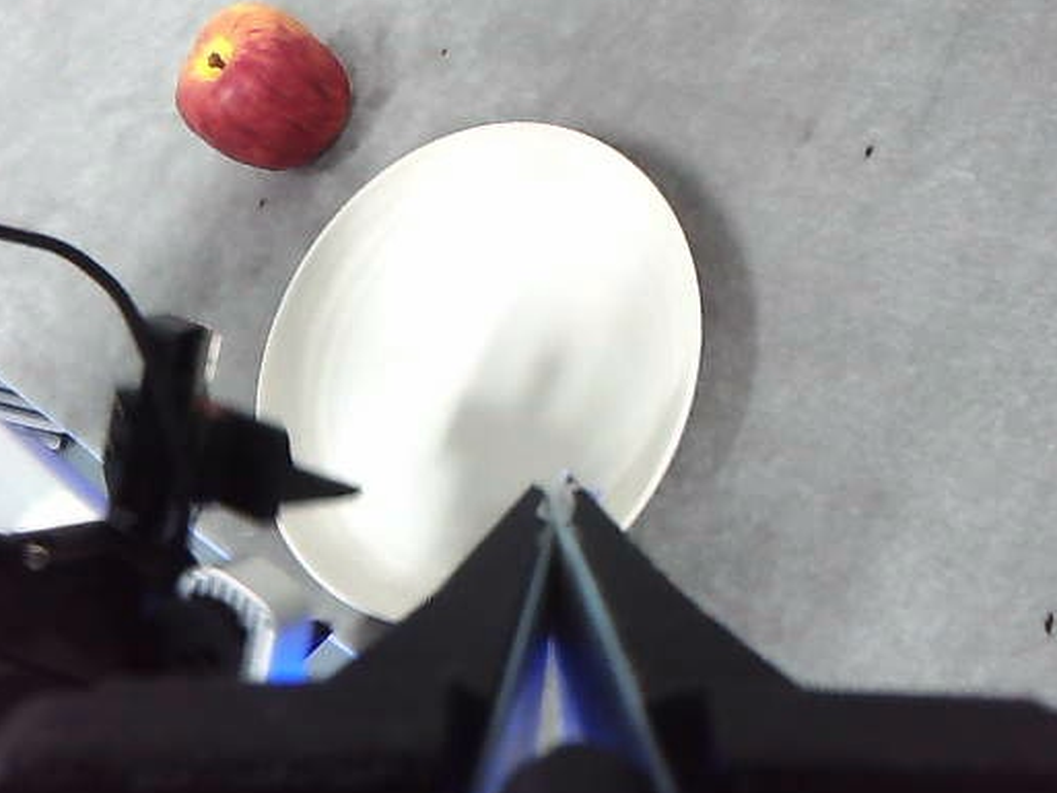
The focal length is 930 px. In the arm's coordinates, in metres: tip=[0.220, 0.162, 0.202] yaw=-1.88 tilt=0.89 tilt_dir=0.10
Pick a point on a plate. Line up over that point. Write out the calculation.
Plate: pixel (491, 332)
Going straight down, the gripper lands at: (835, 637)
Offset right in the image ≈ -0.126 m
Offset up in the image ≈ 0.125 m
Image right, in the arm's axes = (cos(yaw), sin(yaw)) = (cos(-1.88), sin(-1.88)) = (-0.304, -0.953)
Image up, in the arm's axes = (-sin(yaw), cos(yaw)) = (0.953, -0.304)
Move = offset right × image right + offset up × image up = -0.126 × (-0.304, -0.953) + 0.125 × (0.953, -0.304) = (0.157, 0.082) m
Goal = tip + move = (0.220, 0.162) + (0.157, 0.082) = (0.377, 0.244) m
Distance to move = √(0.157² + 0.082²) = 0.177 m
Already lined up (within 0.02 m)? 0.177 ≥ 0.02, so no
